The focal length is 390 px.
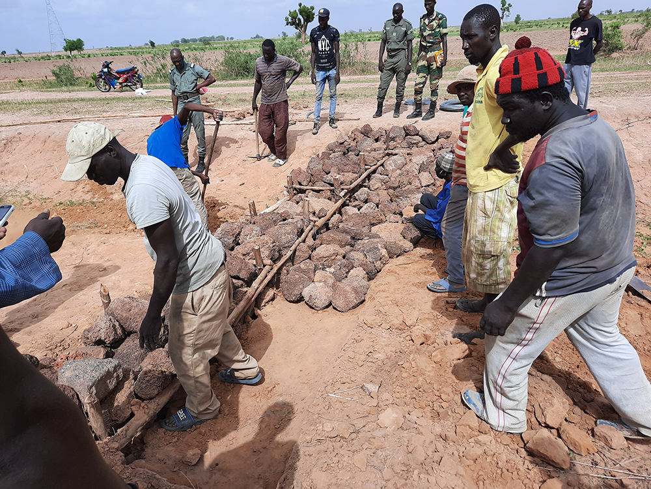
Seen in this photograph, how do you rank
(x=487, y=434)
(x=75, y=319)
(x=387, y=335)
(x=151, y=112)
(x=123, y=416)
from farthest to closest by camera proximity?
1. (x=151, y=112)
2. (x=75, y=319)
3. (x=387, y=335)
4. (x=123, y=416)
5. (x=487, y=434)

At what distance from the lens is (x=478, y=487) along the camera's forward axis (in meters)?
1.97

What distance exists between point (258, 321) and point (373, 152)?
440 cm

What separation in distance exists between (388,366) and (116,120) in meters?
10.6

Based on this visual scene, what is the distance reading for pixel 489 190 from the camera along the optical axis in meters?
2.52

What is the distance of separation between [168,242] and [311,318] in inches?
86.3

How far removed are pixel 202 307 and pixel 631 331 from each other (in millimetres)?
3250

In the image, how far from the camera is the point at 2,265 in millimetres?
1457

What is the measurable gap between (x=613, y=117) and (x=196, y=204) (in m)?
7.62

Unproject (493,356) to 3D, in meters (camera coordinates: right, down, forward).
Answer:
(0.88, 0.59, 2.04)

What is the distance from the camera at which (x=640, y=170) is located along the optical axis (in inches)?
230

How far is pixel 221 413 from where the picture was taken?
2943mm

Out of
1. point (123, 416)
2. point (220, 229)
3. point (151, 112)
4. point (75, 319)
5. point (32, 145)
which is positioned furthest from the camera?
point (151, 112)

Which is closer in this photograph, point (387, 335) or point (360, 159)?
point (387, 335)

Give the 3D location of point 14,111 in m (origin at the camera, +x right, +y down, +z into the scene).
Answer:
(-9.70, -4.15, 12.13)

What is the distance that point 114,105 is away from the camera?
1263 cm

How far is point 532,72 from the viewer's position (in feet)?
5.25

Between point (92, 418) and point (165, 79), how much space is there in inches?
834

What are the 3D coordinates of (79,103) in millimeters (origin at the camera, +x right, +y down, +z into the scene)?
(-8399, -4795, 13289)

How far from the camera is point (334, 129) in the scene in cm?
845

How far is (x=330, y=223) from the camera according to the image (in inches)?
213

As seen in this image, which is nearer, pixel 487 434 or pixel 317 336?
pixel 487 434
